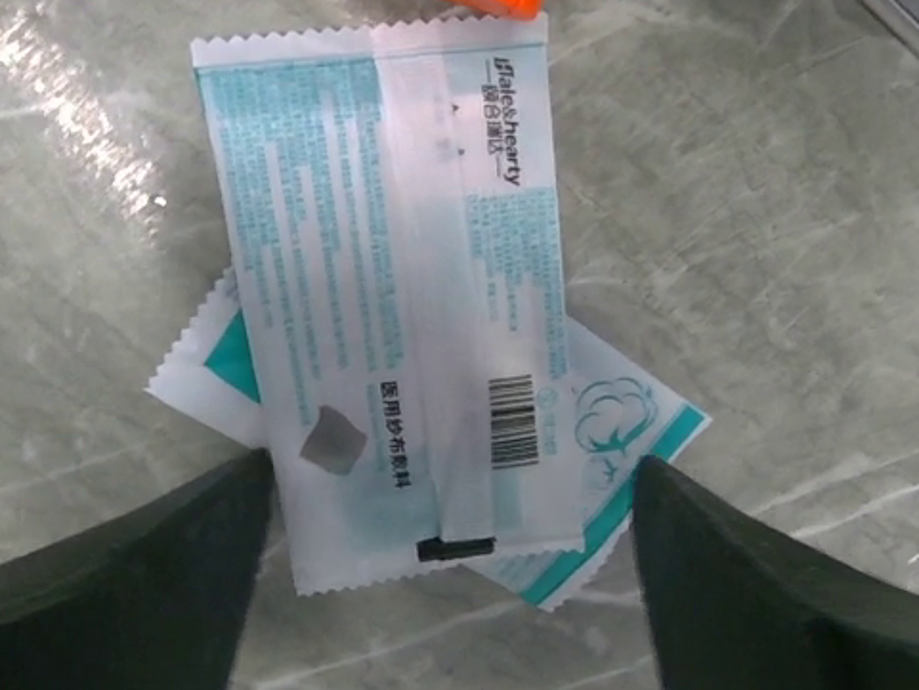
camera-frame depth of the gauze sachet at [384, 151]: 13.4 centimeters
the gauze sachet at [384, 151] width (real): 6.1 centimeters
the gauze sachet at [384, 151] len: 10.4 centimeters
